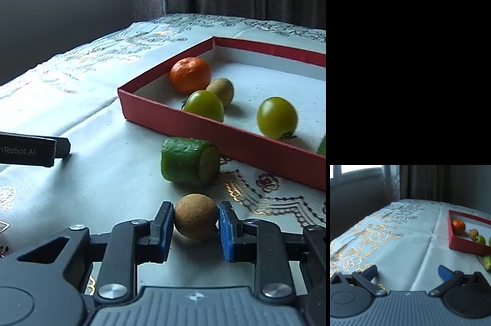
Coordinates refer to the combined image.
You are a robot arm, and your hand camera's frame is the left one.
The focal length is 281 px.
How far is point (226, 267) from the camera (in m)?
0.144
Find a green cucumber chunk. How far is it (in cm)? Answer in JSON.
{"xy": [189, 160], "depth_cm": 18.2}
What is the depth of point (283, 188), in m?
0.190
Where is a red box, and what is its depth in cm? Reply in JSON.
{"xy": [292, 160], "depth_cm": 18.0}
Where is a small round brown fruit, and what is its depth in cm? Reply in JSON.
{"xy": [196, 216], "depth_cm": 12.8}
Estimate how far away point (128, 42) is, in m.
0.511
